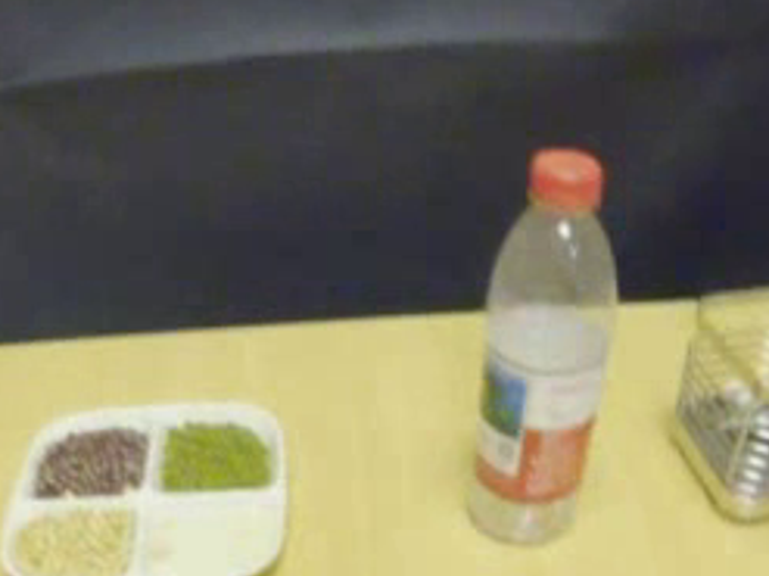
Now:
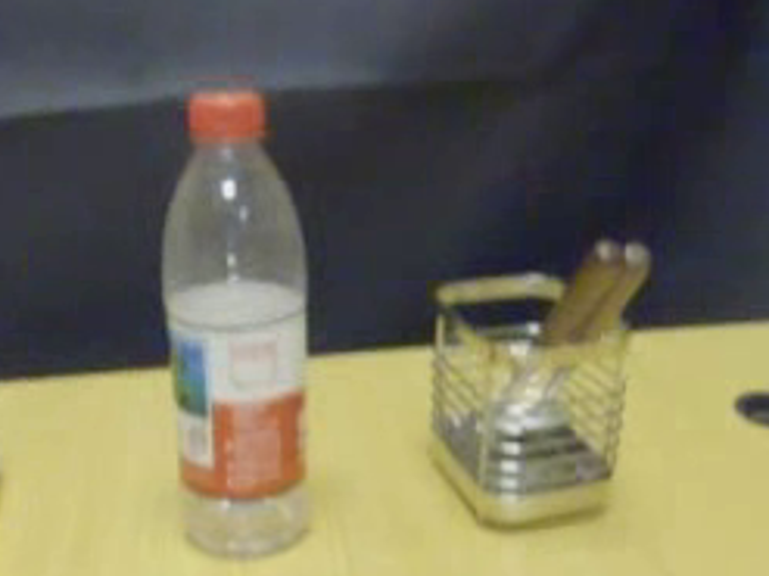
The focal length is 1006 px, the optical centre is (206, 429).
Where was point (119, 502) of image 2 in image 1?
[400, 477]
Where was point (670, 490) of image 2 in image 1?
out of view
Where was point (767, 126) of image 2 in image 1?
out of view
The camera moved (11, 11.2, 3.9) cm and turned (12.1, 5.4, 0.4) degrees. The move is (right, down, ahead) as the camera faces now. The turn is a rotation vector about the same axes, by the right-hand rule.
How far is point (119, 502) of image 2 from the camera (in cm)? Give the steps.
Match in image 1: (400, 477)
Lens distortion: too large to triangulate
Depth by eye ≈ 54.5 cm
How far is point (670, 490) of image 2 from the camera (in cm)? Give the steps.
Match in image 1: out of view, so can't triangulate
Depth by eye ≈ 50.6 cm
